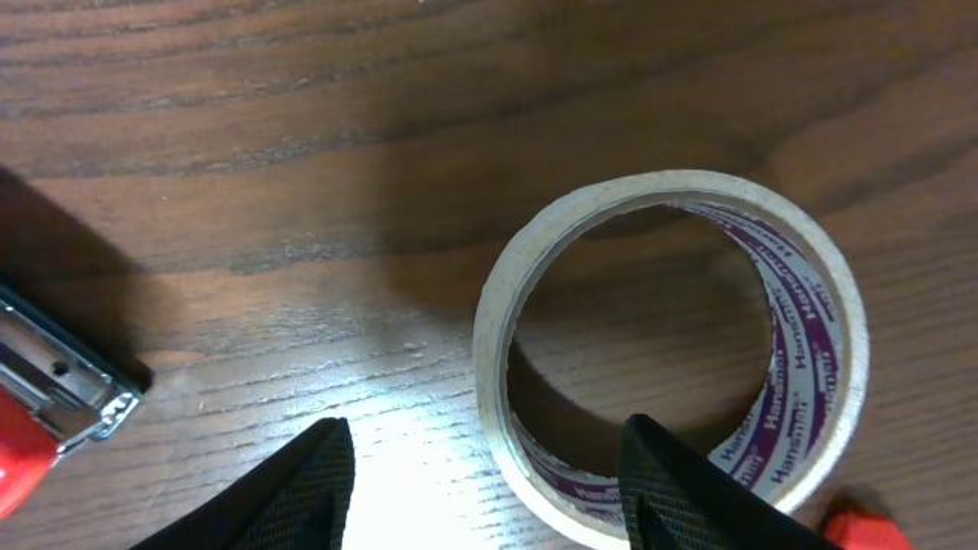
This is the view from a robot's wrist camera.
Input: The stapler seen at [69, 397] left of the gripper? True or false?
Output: True
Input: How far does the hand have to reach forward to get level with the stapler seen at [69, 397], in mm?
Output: 24 millimeters or so.
